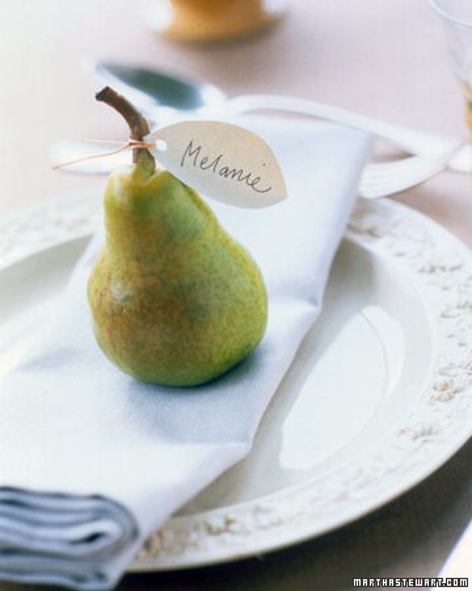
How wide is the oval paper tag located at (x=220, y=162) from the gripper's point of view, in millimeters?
Something like 28 millimeters.
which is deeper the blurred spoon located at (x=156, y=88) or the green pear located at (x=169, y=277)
The blurred spoon, by depth.
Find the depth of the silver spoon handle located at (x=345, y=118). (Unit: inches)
It's 34.2 inches away.
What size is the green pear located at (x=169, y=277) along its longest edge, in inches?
4.4 inches or so.
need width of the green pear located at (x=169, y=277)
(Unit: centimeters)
6.0 centimeters
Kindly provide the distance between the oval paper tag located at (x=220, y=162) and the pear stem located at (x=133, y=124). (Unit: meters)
They're about 0.037 meters apart.
